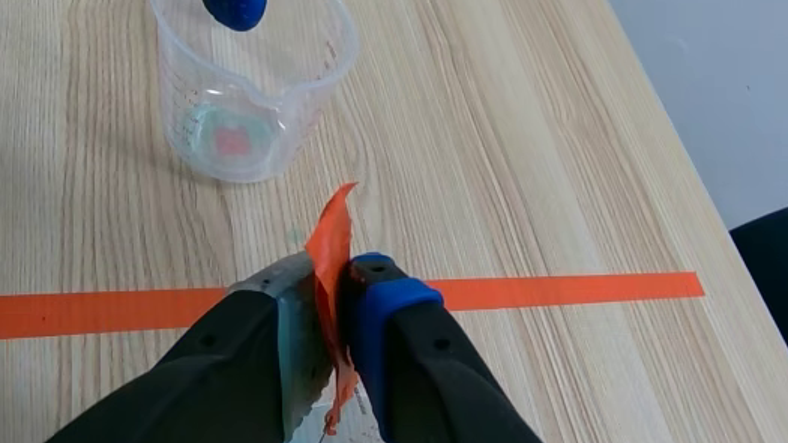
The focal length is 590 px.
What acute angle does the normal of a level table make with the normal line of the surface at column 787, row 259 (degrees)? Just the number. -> 60
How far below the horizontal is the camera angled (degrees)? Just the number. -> 52
